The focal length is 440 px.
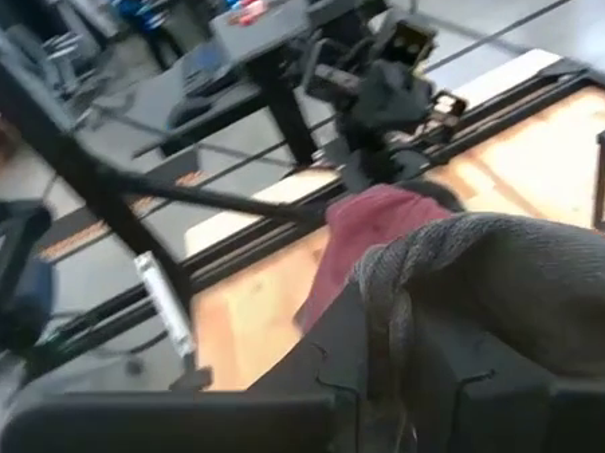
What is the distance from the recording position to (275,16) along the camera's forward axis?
1.18m

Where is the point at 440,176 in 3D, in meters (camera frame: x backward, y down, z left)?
(-0.655, -0.078, -0.214)

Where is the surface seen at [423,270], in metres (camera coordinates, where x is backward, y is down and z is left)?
(-0.097, 0.010, -0.028)

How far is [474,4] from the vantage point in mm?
3247

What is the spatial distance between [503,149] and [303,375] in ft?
2.20

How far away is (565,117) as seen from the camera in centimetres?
63.5

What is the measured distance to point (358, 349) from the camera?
0.228ft

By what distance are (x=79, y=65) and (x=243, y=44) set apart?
460.0cm

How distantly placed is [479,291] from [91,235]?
10.511 ft

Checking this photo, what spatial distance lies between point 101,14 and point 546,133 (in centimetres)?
564.9

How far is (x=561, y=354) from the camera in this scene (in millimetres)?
99

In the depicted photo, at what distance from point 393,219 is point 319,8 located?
0.24 metres

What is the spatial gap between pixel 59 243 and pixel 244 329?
293.6cm

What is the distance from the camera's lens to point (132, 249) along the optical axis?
0.62 m

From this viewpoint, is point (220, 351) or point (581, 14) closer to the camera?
point (220, 351)

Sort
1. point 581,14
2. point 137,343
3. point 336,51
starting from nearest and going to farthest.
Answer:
point 336,51, point 137,343, point 581,14

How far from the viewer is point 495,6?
10.091 ft

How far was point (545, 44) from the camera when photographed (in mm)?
2445

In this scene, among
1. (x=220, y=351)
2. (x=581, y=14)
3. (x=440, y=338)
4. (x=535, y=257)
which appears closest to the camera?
(x=440, y=338)

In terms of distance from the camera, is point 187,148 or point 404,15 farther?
point 187,148

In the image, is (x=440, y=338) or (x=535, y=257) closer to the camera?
(x=440, y=338)

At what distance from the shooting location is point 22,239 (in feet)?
2.51

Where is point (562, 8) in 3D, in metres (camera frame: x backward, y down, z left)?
(-2.669, -1.422, -1.697)
